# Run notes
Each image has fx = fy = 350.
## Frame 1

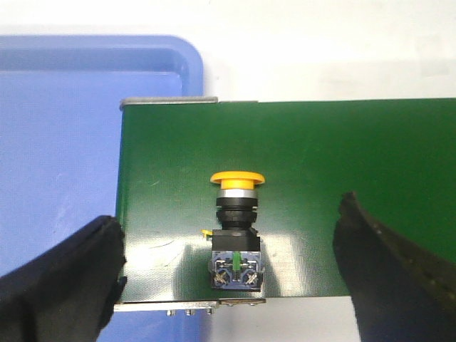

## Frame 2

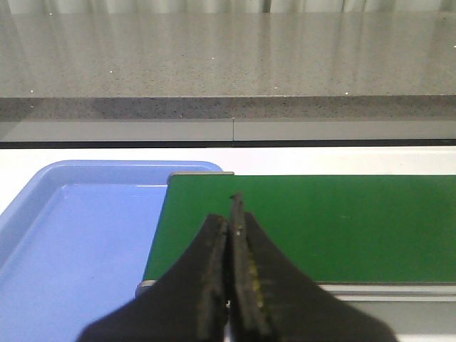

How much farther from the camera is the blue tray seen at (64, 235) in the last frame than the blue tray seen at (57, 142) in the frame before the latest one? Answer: 8.7cm
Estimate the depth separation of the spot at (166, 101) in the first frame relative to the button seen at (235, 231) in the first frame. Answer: approximately 4.9cm
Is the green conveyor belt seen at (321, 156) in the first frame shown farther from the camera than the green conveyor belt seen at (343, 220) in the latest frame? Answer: no
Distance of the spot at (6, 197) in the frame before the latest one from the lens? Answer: approximately 32.7cm
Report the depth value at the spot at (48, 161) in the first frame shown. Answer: approximately 33.6cm
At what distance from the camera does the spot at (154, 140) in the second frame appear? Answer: approximately 59.3cm
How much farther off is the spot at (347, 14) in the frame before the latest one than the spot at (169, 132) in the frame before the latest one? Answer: approximately 10.7cm
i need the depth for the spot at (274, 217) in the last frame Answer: approximately 35.5cm
